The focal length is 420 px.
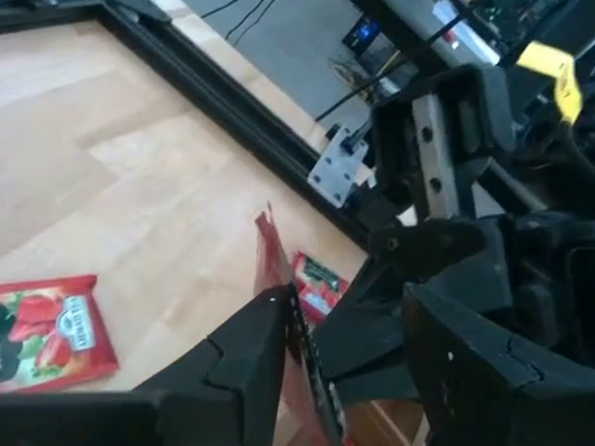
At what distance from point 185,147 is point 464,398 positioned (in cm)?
37.7

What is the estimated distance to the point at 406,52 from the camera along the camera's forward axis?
0.852 meters

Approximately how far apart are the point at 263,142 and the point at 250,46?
2.288m

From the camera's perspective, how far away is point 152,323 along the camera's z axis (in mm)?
280

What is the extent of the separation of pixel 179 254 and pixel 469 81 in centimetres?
24.5

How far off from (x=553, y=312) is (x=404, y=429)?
7.47 inches

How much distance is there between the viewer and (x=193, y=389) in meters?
0.058

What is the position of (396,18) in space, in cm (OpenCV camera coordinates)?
(19.5, -40.4, 82.6)

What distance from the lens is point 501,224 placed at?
157 mm

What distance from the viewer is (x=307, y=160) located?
0.502m

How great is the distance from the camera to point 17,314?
0.763 ft

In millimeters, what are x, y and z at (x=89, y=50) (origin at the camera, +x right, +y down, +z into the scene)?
(-202, -168, 408)

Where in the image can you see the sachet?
(270, 250)

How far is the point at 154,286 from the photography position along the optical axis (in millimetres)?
297

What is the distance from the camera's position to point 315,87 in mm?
2713

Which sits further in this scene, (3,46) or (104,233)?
(3,46)

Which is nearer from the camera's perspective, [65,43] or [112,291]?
[112,291]

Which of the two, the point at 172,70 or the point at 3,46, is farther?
the point at 172,70
